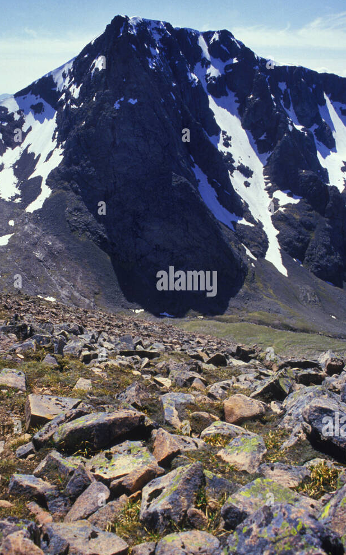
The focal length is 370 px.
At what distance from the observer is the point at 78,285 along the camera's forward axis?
79.5 metres

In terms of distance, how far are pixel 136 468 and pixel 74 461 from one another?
1369 mm

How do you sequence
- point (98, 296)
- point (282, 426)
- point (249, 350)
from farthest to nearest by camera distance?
1. point (98, 296)
2. point (249, 350)
3. point (282, 426)

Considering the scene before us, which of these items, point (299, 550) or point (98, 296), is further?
point (98, 296)

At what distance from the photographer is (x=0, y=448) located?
845 cm

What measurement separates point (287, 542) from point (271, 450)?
4407mm

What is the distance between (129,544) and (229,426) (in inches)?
180

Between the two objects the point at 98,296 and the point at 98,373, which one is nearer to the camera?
the point at 98,373

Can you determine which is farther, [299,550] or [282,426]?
[282,426]

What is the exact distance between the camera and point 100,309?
245 feet

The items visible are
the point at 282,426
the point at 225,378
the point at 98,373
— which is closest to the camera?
the point at 282,426

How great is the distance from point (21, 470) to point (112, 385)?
533cm

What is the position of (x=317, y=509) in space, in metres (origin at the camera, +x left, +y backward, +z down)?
(-2.28, -5.54, 3.68)

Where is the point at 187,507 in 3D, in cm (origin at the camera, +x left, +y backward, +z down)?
(-23, -599, 389)

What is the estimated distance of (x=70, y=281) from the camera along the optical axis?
259ft

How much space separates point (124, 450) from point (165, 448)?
0.93 m

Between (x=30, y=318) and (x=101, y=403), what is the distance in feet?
52.3

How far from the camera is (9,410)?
398 inches

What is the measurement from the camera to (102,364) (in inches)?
610

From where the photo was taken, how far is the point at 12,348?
15.6 m

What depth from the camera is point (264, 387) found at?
12.6 m

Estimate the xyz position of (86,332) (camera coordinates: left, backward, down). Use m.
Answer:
(5.72, -24.83, 3.73)

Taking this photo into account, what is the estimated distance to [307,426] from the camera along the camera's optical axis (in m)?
8.64
